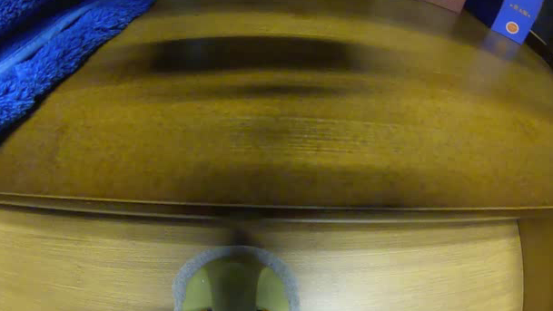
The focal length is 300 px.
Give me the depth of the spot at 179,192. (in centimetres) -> ~7.5 cm
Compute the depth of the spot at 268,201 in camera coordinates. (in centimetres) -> ~7.6 cm
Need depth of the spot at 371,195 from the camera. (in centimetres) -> ~7.8 cm
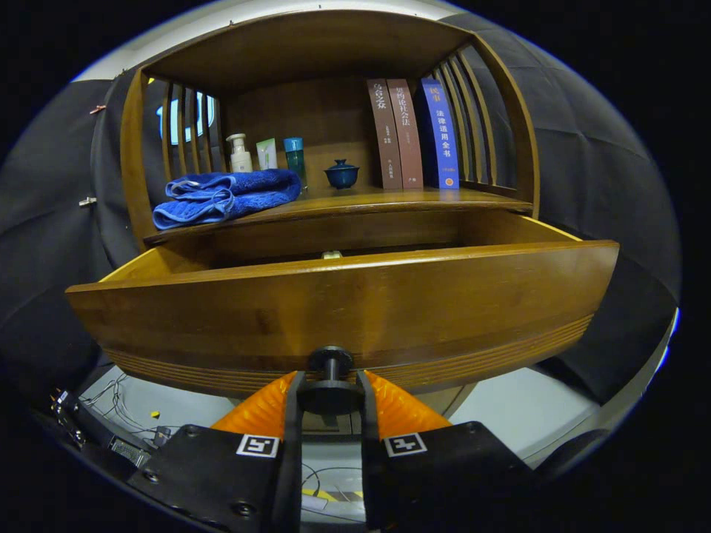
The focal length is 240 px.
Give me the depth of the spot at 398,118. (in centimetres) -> ~35.2 cm
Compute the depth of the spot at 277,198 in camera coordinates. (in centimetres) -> ~31.4 cm
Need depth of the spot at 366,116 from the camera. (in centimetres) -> ~47.6 cm
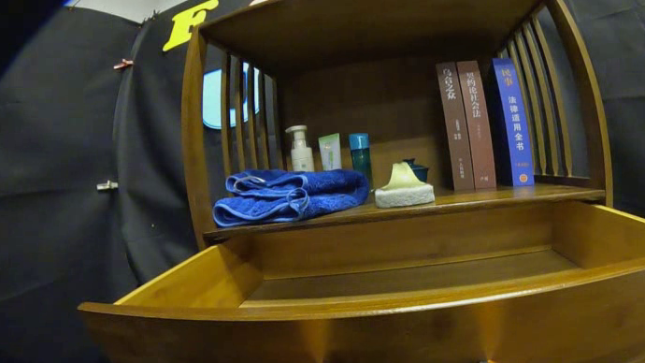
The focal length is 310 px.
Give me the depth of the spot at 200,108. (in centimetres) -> ~42.5 cm
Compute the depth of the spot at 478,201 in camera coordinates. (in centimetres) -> ~30.4 cm
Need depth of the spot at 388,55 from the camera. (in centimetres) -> ~65.2 cm
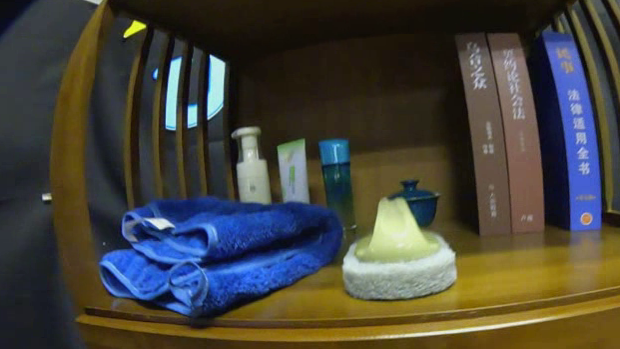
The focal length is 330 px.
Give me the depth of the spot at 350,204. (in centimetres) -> ~42.1 cm
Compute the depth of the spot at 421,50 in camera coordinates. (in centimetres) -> ~48.3 cm
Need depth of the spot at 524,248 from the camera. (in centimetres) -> ~22.6 cm
